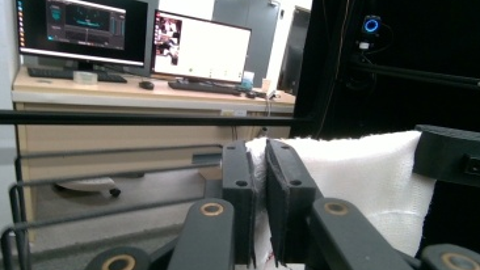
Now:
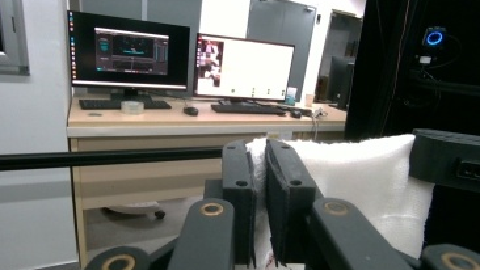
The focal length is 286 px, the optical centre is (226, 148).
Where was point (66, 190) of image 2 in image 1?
[9, 158]
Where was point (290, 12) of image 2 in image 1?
[255, 5]
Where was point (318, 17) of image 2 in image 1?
[281, 12]
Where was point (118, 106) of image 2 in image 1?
[70, 76]
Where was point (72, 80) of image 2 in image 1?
[20, 47]
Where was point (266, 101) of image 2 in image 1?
[224, 83]
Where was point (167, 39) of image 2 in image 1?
[124, 14]
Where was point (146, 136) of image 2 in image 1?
[98, 106]
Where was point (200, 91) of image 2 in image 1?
[157, 68]
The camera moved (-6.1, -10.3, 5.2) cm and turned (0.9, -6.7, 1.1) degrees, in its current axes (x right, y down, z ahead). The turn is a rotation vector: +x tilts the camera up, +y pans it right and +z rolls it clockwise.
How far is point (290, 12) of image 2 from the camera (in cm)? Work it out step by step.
In image 1: (255, 5)
Lens distortion: small
Corrected for the turn = (255, 5) rotated by (-0.9, 6.7, -1.1) degrees = (286, 7)
Parallax in y = 7 - 12 = -5 px, too small to triangulate
Depth by eye ≈ 459.1 cm
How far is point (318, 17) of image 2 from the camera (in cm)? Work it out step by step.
In image 1: (281, 12)
Lens distortion: small
Corrected for the turn = (281, 12) rotated by (-0.9, 6.7, -1.1) degrees = (313, 12)
Parallax in x = 313 - 318 = -5 px, too small to triangulate
Depth by eye ≈ 486.1 cm
